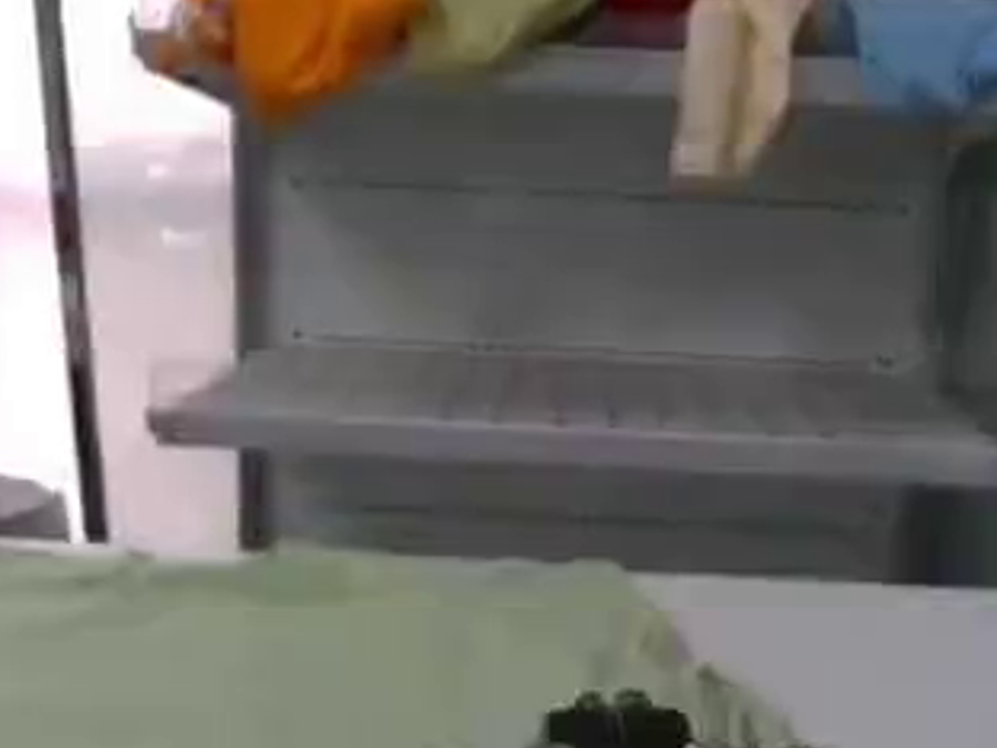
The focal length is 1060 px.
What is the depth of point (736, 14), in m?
0.955
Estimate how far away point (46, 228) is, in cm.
160.5
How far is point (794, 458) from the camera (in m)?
1.071
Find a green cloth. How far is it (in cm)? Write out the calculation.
Location: (493, 11)
Endpoints: (415, 23), (575, 18)
Size in the image = sqrt((575 - 415)^2 + (23 - 18)^2) = 160 px
Actual size ≈ 14.7 cm
Distance = focal length * actual size / size in the image = 1060 * 14.7 / 160 = 97.4 cm
